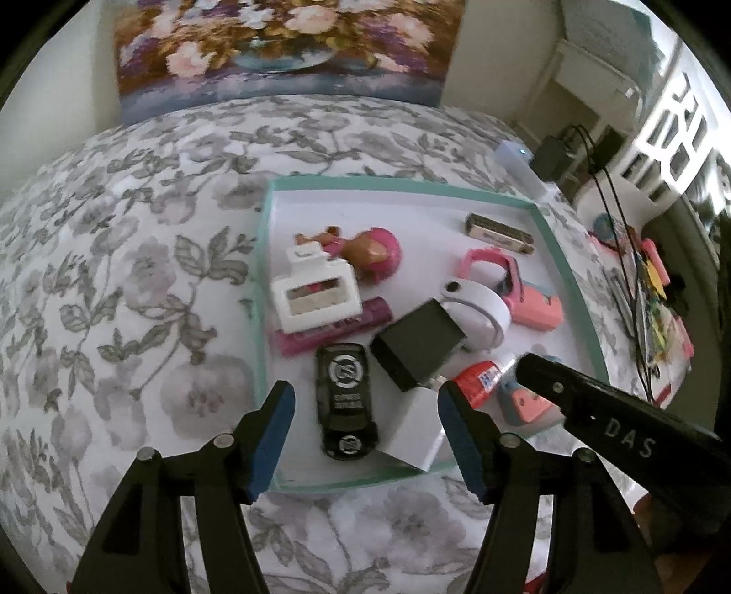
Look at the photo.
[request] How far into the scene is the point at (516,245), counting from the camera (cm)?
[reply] 25.9
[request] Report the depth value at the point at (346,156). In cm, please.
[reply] 28.6
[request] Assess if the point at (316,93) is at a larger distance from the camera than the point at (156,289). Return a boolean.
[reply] true
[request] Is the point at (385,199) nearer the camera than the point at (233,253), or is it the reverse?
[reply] point at (233,253)
